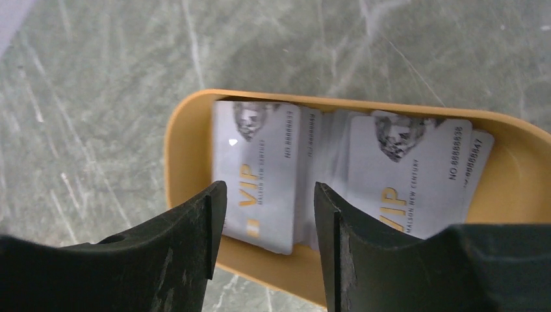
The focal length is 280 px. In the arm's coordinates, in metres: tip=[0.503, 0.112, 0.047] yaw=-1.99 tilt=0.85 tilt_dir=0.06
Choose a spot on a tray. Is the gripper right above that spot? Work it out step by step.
Tray: pixel (185, 123)
Where the gripper would land: (279, 185)
Offset right in the image ≈ -0.056 m
Offset up in the image ≈ 0.034 m
Image right, in the arm's axes = (cos(yaw), sin(yaw)) = (cos(-1.99), sin(-1.99)) = (-0.407, -0.913)
Image up, in the arm's axes = (-sin(yaw), cos(yaw)) = (0.913, -0.407)
Move = offset right × image right + offset up × image up = -0.056 × (-0.407, -0.913) + 0.034 × (0.913, -0.407) = (0.054, 0.037) m
New position = tip + move = (0.503, 0.112) + (0.054, 0.037) = (0.557, 0.149) m
Length of the move = √(0.054² + 0.037²) = 0.065 m
Lined up (within 0.02 m)? 0.065 ≥ 0.02, so no
